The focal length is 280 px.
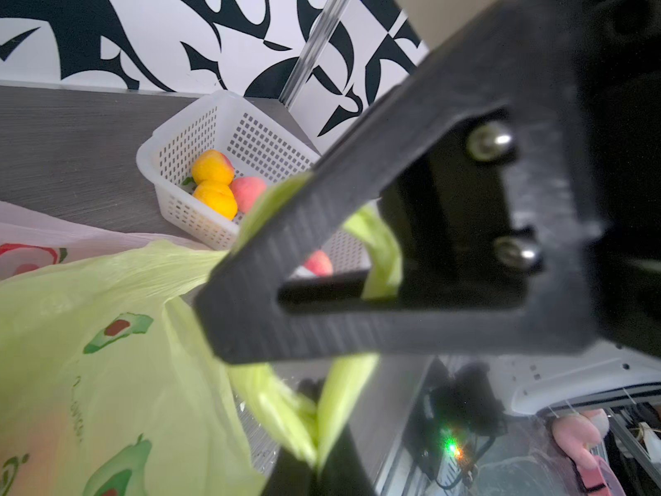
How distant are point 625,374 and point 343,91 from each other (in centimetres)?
72.5

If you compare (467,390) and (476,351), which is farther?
(467,390)

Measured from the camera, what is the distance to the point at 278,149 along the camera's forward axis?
0.52m

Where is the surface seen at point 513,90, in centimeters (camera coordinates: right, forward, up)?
(2.9, 4.6, 2.4)

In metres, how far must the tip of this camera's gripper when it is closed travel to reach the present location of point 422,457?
0.47

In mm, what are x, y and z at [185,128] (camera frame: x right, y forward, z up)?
(-205, 373, 158)

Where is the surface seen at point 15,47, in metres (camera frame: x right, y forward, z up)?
(-0.438, 0.347, 0.261)

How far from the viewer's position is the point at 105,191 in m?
0.36

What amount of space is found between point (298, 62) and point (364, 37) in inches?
7.56

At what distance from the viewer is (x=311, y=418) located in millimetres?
74

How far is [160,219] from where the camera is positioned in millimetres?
388

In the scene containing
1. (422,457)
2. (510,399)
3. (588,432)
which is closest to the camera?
(510,399)

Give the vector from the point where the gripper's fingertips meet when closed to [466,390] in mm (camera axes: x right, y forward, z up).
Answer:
(208, 342, -152)

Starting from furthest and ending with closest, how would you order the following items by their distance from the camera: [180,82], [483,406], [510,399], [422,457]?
[180,82]
[422,457]
[483,406]
[510,399]

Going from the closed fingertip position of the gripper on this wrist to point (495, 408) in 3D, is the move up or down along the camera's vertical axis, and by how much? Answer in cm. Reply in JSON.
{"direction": "down", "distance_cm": 15.8}

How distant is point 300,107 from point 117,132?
52.4 centimetres

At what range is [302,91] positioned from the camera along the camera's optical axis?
79.9cm

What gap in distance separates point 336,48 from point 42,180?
680mm

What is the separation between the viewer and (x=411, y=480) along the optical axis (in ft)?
1.40

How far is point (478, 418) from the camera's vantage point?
1.384ft

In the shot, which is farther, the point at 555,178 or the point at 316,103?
the point at 316,103

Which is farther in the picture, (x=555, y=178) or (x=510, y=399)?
(x=510, y=399)

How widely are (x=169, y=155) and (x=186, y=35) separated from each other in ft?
0.99

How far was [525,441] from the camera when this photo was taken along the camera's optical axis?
644 millimetres

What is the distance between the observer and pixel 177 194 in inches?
12.07

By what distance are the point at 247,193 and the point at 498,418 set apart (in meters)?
0.48

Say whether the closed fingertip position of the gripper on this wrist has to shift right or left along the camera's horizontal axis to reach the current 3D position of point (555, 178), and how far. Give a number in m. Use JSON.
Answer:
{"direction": "right", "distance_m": 0.045}
